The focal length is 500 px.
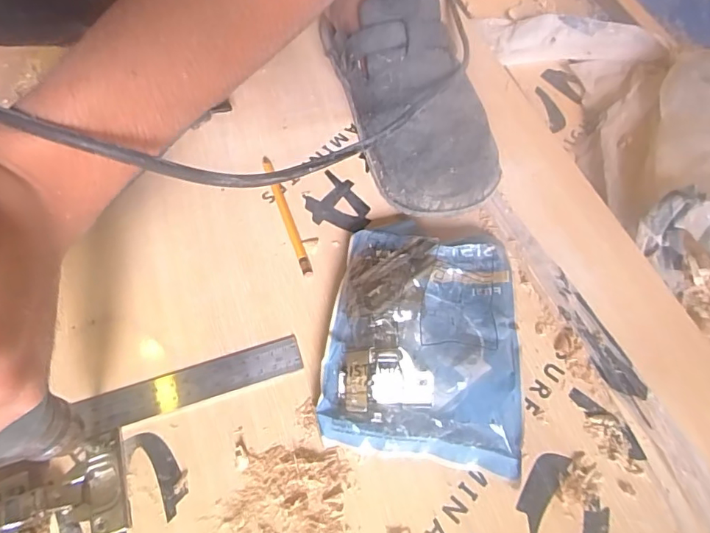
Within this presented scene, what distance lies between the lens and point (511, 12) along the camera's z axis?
1.888 feet

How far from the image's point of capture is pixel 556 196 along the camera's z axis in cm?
41.9

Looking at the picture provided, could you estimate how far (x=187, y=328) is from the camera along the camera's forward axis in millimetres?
368

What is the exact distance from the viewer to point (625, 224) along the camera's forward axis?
0.407 m

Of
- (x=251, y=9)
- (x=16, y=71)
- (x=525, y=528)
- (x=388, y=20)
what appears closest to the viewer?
(x=251, y=9)

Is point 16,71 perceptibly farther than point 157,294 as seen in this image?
Yes

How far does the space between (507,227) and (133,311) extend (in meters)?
0.296

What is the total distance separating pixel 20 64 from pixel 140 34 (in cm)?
48.5

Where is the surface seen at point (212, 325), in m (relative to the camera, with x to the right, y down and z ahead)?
(-0.104, 0.043, 0.369)

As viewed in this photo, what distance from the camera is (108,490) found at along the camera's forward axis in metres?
0.319

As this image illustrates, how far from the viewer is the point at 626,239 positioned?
40.0 cm

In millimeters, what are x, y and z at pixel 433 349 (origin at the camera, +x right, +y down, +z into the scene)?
(53, 55, 337)

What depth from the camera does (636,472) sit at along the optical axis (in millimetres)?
311

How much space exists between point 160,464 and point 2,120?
0.738 feet

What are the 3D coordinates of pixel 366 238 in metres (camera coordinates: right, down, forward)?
(0.008, -0.021, 0.381)

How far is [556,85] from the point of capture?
1.712 ft

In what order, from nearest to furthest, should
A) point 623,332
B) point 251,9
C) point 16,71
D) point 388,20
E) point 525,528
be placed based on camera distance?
point 251,9, point 525,528, point 623,332, point 388,20, point 16,71

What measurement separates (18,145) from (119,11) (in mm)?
65

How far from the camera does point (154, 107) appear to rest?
0.209 meters

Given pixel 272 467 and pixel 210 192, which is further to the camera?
pixel 210 192

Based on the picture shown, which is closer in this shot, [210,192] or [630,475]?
[630,475]

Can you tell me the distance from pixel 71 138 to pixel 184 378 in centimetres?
20.3

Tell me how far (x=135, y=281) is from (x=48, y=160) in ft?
0.679
